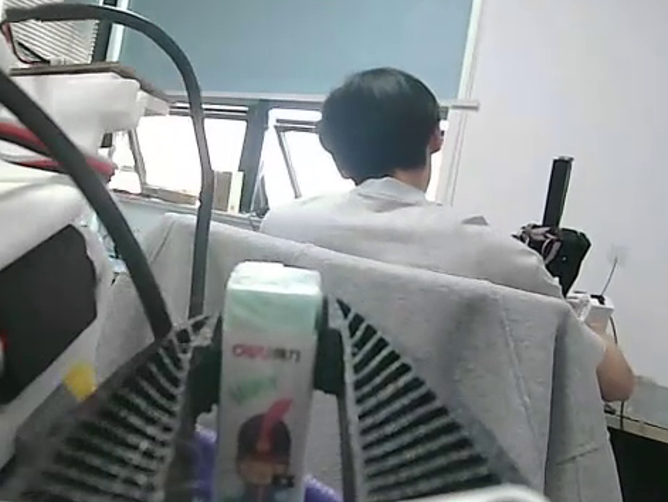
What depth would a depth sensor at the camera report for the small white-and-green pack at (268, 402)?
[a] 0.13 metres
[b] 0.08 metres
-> a
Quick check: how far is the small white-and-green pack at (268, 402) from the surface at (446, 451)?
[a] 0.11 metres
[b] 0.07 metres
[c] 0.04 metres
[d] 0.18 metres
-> c
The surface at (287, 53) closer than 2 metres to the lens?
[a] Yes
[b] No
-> b
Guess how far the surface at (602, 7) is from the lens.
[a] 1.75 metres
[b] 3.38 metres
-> a
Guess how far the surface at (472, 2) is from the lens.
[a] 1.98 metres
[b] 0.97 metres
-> a
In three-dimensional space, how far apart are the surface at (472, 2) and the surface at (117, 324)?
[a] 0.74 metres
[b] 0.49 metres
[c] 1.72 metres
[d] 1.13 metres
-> c
